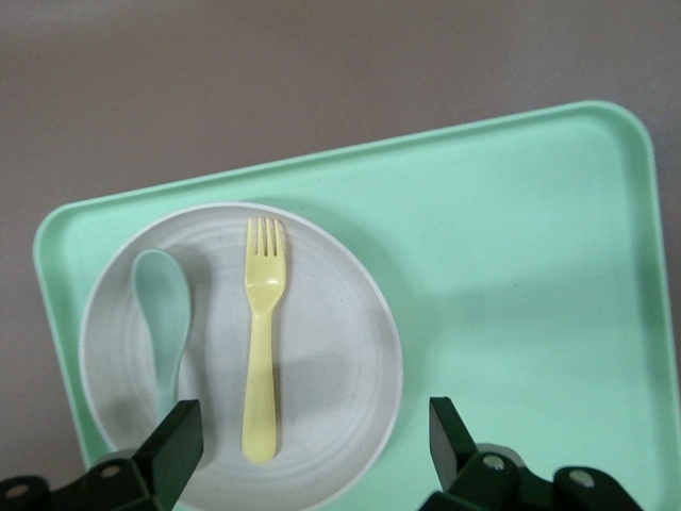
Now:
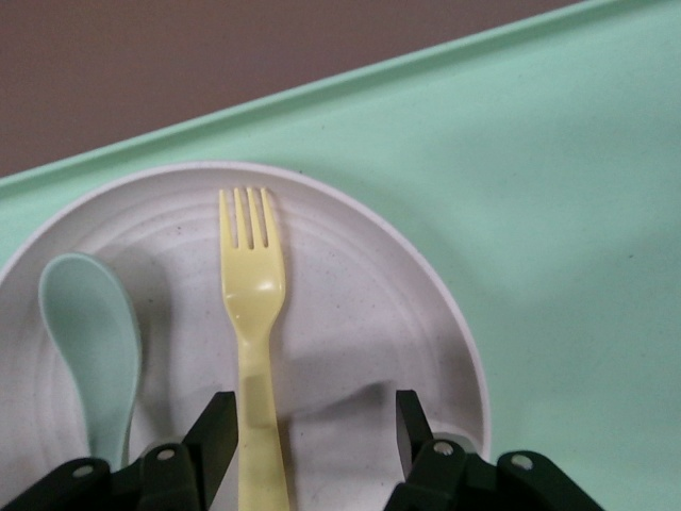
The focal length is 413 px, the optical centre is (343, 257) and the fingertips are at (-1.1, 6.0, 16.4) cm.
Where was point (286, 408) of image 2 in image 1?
[279, 359]
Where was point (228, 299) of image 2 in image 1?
[248, 287]
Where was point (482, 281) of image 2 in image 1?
[413, 291]
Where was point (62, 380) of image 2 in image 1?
[137, 327]
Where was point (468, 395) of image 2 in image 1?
[392, 364]
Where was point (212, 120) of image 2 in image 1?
[246, 171]
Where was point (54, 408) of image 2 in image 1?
[131, 344]
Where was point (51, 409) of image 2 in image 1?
[129, 344]
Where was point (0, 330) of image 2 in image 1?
[106, 291]
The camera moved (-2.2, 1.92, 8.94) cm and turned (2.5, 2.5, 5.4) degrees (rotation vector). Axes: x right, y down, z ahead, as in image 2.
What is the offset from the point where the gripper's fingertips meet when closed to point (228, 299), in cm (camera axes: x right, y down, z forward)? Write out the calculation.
In image 1: (248, 287)
Lens distortion: small
With the camera's turn undone = (248, 287) rotated by (-2.5, -2.5, -5.4) degrees = (233, 315)
Disparity in y = 315 - 299 = 16 px
Pixels from centre = 315 - 257 = 58 px
Depth = (focal length · move down - pixels from centre · move ahead) / disparity = (413 · 1.92 - 58 · 8.94) / 16 = (792.96 - 518.52) / 16 = 274.44 / 16 = 17.2 cm
Right of the camera = (x - centre x) · depth / focal length = (228 - 343) · 17.2 / 413 = -4.8 cm
Down from the camera = (y - centre y) · depth / focal length = (299 - 257) · 17.2 / 413 = 1.7 cm
Offset = (right, down, depth) - fingertips = (-4.8, 1.7, 17.2) - (-1.1, 6.0, 16.4) = (-3.7, -4.3, 0.8) cm
Between the fingers? no
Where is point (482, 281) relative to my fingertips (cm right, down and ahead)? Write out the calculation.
In image 1: (413, 291)
Lens distortion: small
With the camera's turn undone = (413, 291) rotated by (-2.5, -2.5, -5.4) degrees = (399, 303)
Disparity in x = 399 - 482 = -83 px
Pixels from centre = 399 - 343 = 56 px
Depth = (focal length · move right - pixels from centre · move ahead) / disparity = (413 · (-2.2) - 56 · 8.94) / (-83) = (-908.6 - 500.64) / (-83) = -1409.24 / (-83) = 17.0 cm
Right of the camera = (x - centre x) · depth / focal length = (482 - 343) · 17.0 / 413 = 5.7 cm
Down from the camera = (y - centre y) · depth / focal length = (281 - 257) · 17.0 / 413 = 1.0 cm
Offset = (right, down, depth) - fingertips = (5.7, 1.0, 17.0) - (-1.1, 6.0, 16.4) = (6.8, -5.0, 0.6) cm
Between the fingers? no
